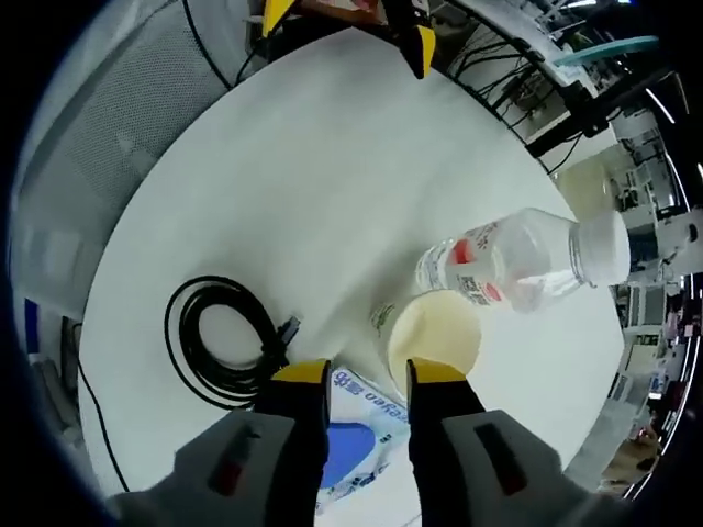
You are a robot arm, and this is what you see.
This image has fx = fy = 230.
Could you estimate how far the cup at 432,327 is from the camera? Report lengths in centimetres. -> 13.4 cm
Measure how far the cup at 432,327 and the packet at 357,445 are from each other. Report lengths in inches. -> 6.0 in
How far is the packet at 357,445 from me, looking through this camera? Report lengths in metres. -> 0.169 m
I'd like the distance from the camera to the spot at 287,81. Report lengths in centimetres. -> 21.6 cm
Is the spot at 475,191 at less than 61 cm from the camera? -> yes
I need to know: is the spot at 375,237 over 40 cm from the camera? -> no
